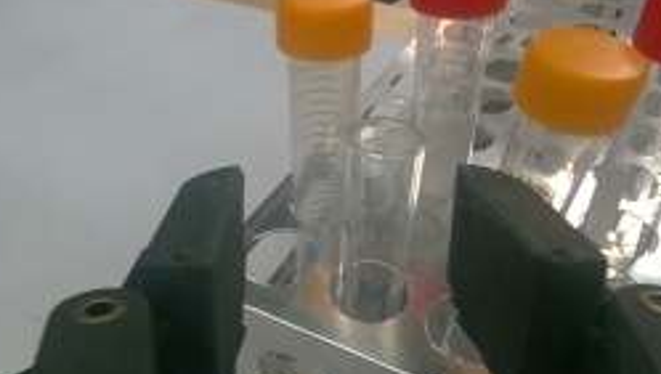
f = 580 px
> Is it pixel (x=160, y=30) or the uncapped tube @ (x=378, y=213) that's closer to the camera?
the uncapped tube @ (x=378, y=213)
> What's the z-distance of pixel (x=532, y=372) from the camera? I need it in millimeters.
73 mm
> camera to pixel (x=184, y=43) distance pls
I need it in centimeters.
39.5 cm
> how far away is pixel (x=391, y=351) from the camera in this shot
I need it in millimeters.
120 mm
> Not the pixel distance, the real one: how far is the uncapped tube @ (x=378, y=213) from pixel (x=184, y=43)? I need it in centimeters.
31.3 cm
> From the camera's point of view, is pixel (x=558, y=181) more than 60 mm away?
yes
